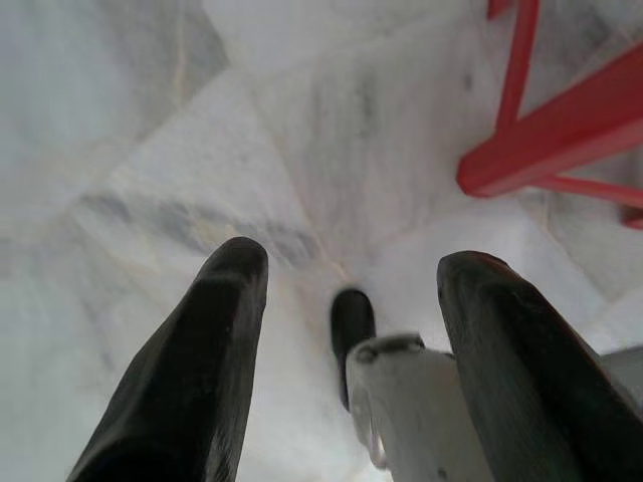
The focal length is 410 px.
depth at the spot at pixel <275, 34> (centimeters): 66
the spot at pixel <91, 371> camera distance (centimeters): 64
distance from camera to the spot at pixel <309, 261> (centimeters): 65
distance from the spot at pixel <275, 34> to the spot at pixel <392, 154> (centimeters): 27
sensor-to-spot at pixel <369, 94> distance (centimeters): 66
